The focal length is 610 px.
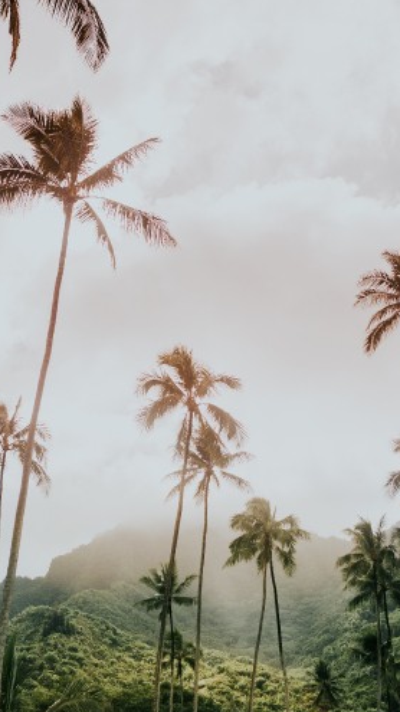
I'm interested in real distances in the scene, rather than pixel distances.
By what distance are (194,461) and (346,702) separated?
29.6m

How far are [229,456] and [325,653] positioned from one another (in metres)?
43.9

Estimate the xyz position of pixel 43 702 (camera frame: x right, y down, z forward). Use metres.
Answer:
(-8.82, 19.63, 33.82)

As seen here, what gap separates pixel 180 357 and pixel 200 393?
1610mm

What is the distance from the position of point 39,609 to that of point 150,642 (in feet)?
38.4

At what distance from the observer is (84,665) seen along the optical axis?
4621cm

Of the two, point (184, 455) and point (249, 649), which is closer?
point (184, 455)

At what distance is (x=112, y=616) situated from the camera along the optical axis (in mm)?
68426

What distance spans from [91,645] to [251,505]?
29.5 metres

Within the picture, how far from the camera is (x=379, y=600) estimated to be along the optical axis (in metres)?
31.8

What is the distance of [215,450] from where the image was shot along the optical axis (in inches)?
1000

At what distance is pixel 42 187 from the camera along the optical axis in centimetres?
1491

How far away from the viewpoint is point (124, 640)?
57.6 m

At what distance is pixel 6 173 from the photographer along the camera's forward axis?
14561 mm

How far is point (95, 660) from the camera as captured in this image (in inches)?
1878

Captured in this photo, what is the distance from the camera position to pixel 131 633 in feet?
206

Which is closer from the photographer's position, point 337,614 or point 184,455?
point 184,455

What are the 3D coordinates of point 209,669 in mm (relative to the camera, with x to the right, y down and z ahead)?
(790, 26407, 49943)

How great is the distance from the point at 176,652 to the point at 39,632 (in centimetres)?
2219

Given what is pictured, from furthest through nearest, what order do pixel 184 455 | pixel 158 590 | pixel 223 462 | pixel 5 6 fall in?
pixel 158 590 → pixel 223 462 → pixel 184 455 → pixel 5 6

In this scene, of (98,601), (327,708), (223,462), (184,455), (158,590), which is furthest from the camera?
(98,601)

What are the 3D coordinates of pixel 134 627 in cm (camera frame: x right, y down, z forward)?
(-733, 3051, 6705)

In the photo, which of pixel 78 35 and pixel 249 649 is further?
pixel 249 649
